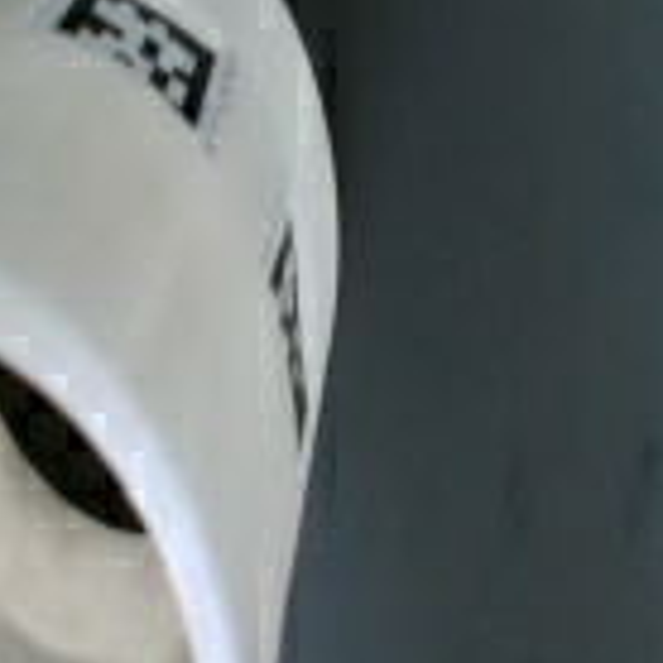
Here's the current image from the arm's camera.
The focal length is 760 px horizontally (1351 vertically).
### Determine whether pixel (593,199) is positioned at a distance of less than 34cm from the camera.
Yes.

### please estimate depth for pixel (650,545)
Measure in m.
0.186m.

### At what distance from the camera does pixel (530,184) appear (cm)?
16.8cm.

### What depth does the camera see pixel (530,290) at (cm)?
17.3cm.

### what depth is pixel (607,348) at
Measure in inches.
6.9in.

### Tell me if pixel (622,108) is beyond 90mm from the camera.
Yes.

